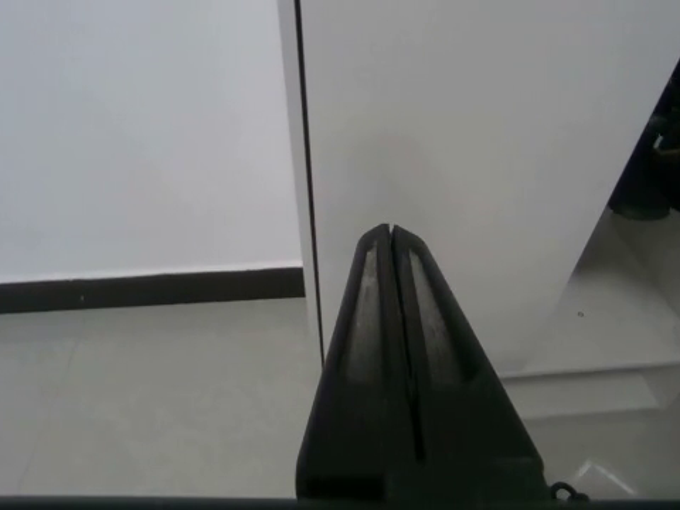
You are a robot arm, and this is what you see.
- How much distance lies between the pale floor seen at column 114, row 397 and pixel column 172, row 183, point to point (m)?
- about 0.259 m
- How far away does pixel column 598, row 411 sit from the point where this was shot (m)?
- about 0.527 m
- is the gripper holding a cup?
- no, its fingers are closed and empty.
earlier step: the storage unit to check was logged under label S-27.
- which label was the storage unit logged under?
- it was S-27.
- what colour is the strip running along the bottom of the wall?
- it's a very dark brown or black.
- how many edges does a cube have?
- a cube has twelve edges.
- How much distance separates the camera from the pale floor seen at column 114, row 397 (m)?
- about 0.535 m
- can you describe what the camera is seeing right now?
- a closed black gripper points forward at a plain white panel that looks like part of a cabinet. to the left there's a white wall with a dark strip along its base, above a pale, shiny floor. on the right, some dark object sits partly in view on a white surface.
